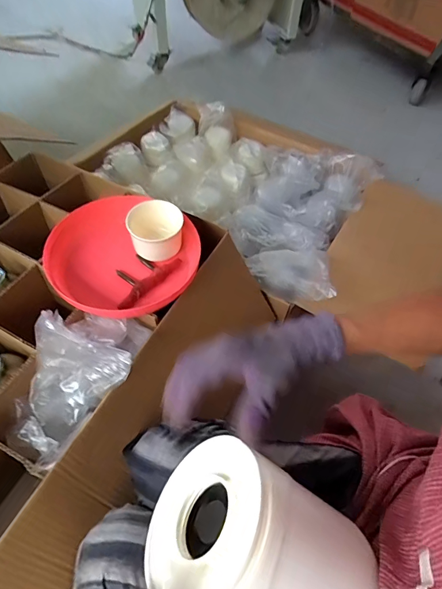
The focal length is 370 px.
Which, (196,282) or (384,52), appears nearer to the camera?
(196,282)

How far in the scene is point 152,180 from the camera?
3.380ft

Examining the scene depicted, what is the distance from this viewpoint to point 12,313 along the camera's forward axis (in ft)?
1.82

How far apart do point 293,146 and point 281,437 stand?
2.691ft

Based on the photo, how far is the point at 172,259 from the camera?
60.2 cm

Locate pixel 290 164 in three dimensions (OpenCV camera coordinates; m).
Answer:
(0.195, -0.366, 1.045)

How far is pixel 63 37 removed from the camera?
2.27 metres

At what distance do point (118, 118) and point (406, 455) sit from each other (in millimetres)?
1929

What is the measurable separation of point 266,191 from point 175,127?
411 millimetres

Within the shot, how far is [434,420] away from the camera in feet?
3.14

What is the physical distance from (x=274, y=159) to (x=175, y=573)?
1.00 metres

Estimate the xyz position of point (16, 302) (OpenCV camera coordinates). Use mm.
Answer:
(-309, 13, 560)

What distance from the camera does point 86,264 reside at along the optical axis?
0.58 m

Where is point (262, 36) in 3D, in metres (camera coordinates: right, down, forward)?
(0.221, -1.370, 1.969)

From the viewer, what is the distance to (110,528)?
13.87 inches

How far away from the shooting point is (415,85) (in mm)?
1907

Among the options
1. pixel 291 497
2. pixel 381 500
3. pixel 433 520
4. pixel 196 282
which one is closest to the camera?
pixel 433 520

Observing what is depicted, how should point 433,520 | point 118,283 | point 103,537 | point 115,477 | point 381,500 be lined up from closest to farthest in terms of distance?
point 433,520, point 103,537, point 381,500, point 115,477, point 118,283

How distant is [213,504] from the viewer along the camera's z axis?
0.31 m

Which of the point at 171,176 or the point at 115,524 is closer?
the point at 115,524

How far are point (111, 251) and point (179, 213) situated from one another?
0.13 meters

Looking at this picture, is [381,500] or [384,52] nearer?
[381,500]

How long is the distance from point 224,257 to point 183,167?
1.600 feet
